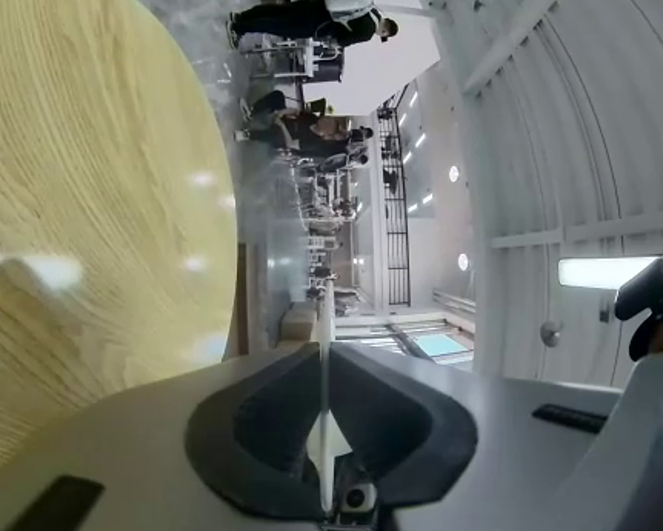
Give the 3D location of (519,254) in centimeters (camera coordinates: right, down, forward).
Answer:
(187.5, -5.4, 198.6)

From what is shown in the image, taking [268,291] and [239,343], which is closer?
[239,343]

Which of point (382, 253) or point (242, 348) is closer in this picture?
point (242, 348)

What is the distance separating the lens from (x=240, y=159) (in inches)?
85.36

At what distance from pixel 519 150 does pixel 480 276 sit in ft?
4.479

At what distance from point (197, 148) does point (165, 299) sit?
229 millimetres

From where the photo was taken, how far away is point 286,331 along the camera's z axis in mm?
2926

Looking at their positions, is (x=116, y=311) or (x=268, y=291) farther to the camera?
(x=268, y=291)

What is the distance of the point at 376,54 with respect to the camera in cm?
316.5

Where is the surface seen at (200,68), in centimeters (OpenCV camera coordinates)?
(-96.3, -141.1, 118.9)

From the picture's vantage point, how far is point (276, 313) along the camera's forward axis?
110.67 inches

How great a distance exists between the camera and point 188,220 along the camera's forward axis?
0.301 metres

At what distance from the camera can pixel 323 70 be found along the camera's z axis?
342.4 centimetres

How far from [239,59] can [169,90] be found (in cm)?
256.4

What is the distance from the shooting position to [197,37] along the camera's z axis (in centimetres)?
103.1

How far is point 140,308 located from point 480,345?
9.780 ft

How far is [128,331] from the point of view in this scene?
194 mm

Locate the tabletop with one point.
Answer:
[6, 222]
